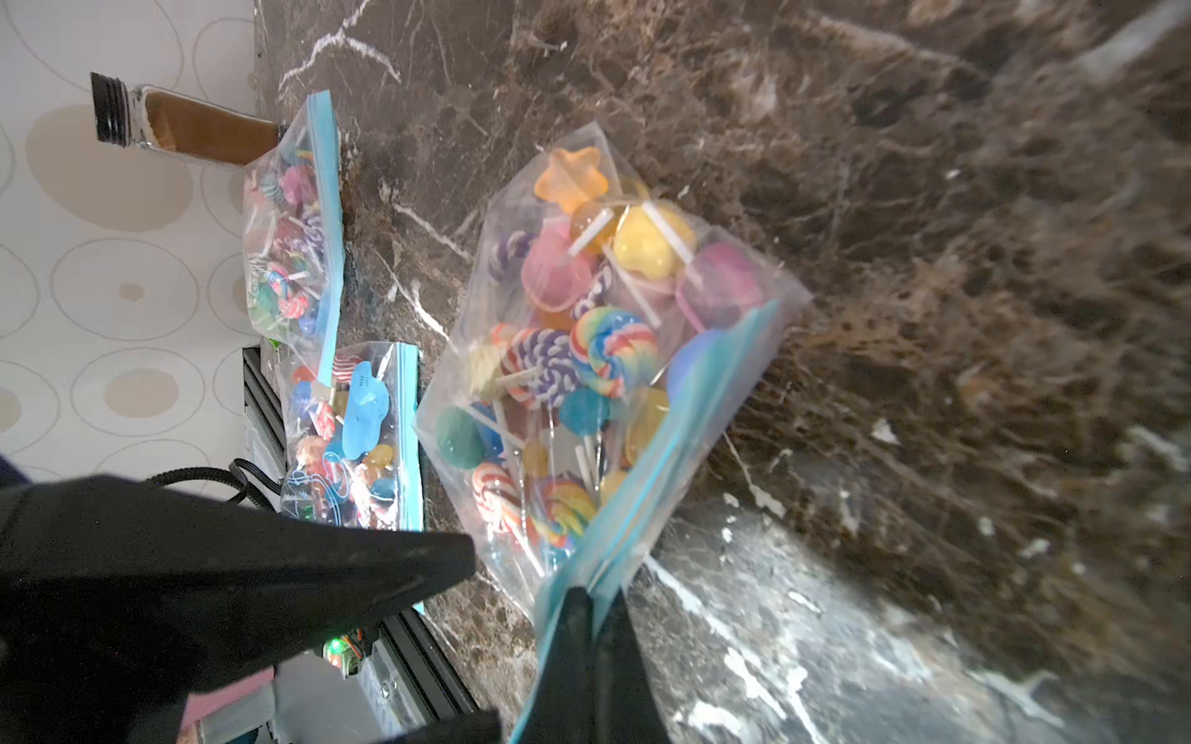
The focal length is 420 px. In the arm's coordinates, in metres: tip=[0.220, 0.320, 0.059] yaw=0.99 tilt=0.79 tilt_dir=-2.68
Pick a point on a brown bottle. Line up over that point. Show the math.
Brown bottle: at (187, 126)
Going straight down, the gripper lands at: (697, 529)
Gap right in the image ≈ -0.389 m
Gap up in the image ≈ 0.199 m
Image right, in the arm's axes = (cos(yaw), sin(yaw)) = (cos(0.99), sin(0.99)) = (0.549, 0.836)
Image up, in the arm's axes = (-sin(yaw), cos(yaw)) = (-0.836, 0.549)
Move = gap right * image right + gap up * image up = -0.389 * (0.549, 0.836) + 0.199 * (-0.836, 0.549) = (-0.380, -0.216) m
New position = tip + move = (0.220, 0.320) + (-0.380, -0.216) = (-0.160, 0.104) m
Distance to move = sqrt((-0.380)^2 + (-0.216)^2) = 0.437 m
Lined up to begin with (within 0.02 m)? 0.437 >= 0.02, so no
